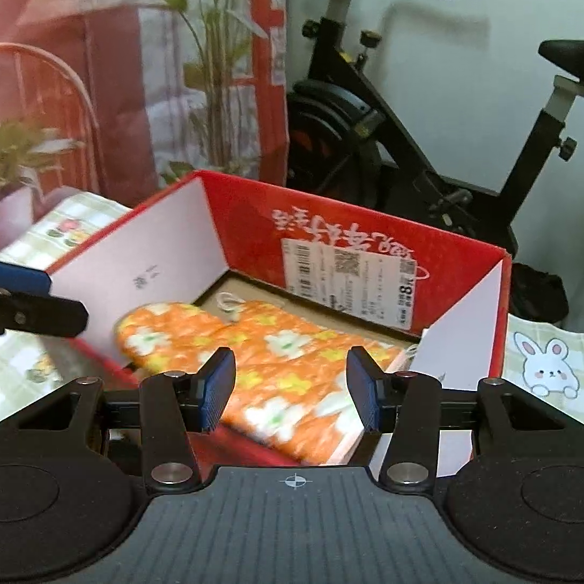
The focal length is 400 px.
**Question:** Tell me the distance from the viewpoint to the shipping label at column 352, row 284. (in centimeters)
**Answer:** About 36.9 centimeters.

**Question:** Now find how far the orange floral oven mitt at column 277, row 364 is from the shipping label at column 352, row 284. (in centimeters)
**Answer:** It's about 12.2 centimeters.

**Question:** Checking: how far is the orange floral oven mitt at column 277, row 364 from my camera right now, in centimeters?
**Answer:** The orange floral oven mitt at column 277, row 364 sits about 28.1 centimeters away.

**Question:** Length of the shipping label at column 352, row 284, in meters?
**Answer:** close to 0.131 meters

